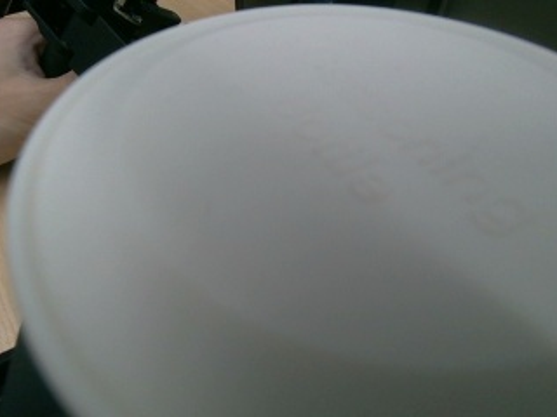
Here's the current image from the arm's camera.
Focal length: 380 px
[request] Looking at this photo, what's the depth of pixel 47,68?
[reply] 0.167 meters.
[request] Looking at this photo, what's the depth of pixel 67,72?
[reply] 0.166 meters.
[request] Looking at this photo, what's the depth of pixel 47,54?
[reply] 0.166 meters.
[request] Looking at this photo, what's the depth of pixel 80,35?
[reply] 0.157 meters.
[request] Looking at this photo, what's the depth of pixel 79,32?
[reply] 0.157 meters.
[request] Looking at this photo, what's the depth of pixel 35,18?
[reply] 0.162 meters.
